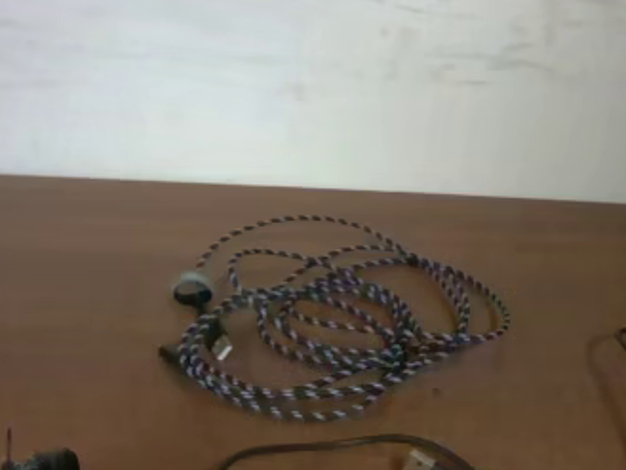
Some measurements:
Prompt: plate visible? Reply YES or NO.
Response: NO

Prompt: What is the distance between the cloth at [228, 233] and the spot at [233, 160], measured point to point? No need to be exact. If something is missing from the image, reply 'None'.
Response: None

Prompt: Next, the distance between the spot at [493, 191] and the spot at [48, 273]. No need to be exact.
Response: About 41 centimetres

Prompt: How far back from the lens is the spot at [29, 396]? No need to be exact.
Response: About 37 centimetres

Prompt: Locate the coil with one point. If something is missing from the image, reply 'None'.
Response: [337, 330]

